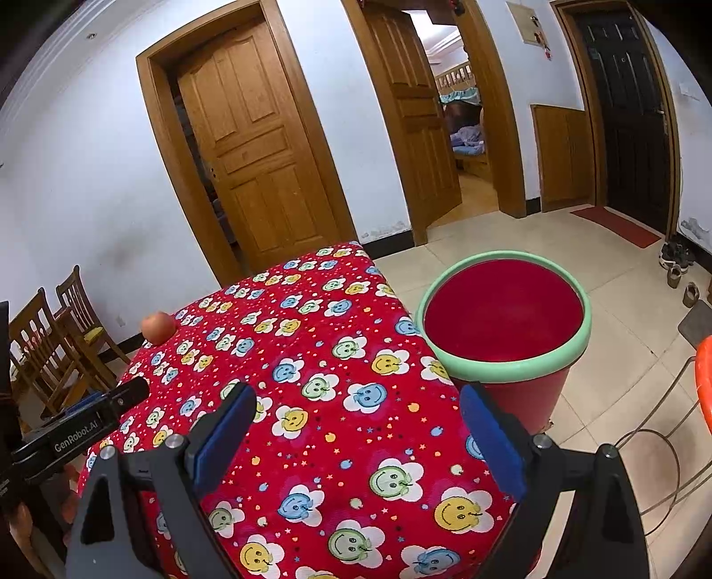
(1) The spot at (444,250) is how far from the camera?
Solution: 162.8 cm
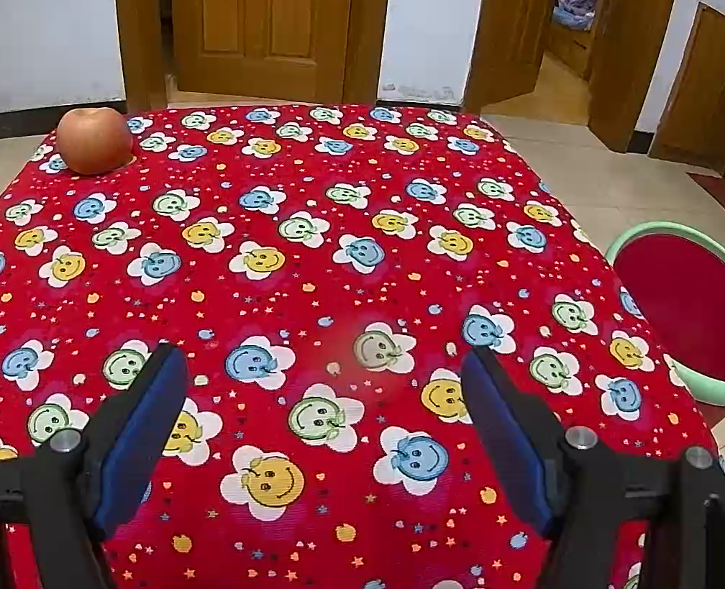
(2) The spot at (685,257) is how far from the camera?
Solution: 43.7 cm
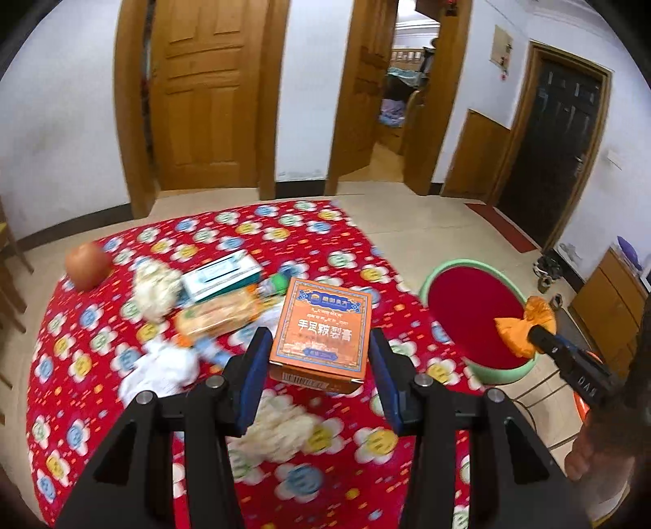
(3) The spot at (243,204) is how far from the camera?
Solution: 151.2 cm
